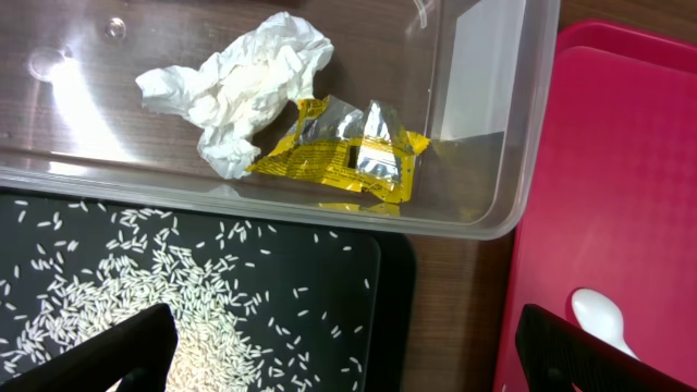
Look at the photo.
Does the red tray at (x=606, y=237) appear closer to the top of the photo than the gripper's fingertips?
yes
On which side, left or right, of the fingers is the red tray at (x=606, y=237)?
right
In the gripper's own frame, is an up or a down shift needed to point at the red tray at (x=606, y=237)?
down
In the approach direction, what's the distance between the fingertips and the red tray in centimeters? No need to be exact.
17 centimetres
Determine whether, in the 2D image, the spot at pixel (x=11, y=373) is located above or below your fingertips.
below
